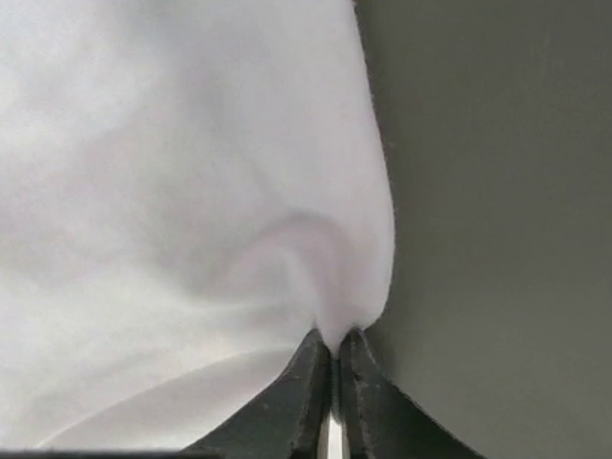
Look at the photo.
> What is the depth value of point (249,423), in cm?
8.7 centimetres
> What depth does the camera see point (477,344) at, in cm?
15.7 centimetres
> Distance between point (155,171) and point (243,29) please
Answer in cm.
4.0 centimetres
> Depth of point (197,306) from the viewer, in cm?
15.9 centimetres
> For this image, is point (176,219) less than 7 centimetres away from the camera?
no
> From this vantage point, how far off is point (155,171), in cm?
14.3 centimetres
